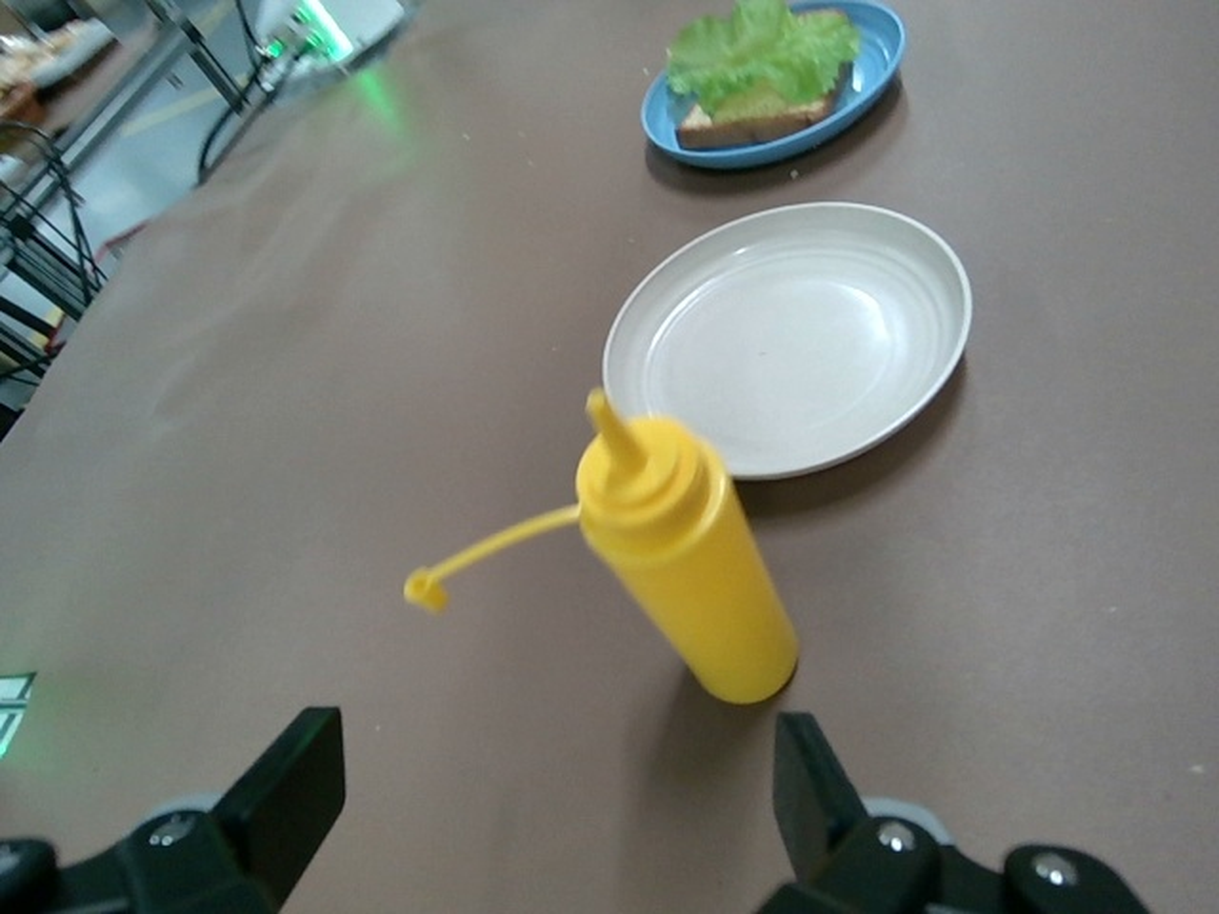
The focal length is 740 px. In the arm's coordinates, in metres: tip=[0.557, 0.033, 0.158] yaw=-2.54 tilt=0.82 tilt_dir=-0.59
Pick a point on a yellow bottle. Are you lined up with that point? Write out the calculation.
Yellow bottle: pixel (658, 513)
Spot straight below the gripper: (737, 836)
Error right in the picture ≈ 0.020 m (measured in the arm's xy plane; from this camera angle, the point appears left of the landing spot)
Error up in the picture ≈ 0.060 m
Picture right, in the arm's axes = (cos(yaw), sin(yaw)) = (cos(-2.54), sin(-2.54)) = (-0.824, -0.566)
Picture up, in the arm's axes = (-sin(yaw), cos(yaw)) = (0.566, -0.824)
Move = error right · picture right + error up · picture up = 0.020 · (-0.824, -0.566) + 0.060 · (0.566, -0.824) = (0.017, -0.061) m
Goal = tip + move = (0.557, 0.033) + (0.017, -0.061) = (0.574, -0.028) m
Length of the move = √(0.017² + (-0.061)²) = 0.063 m
Lined up (within 0.02 m)? 0.063 ≥ 0.02, so no
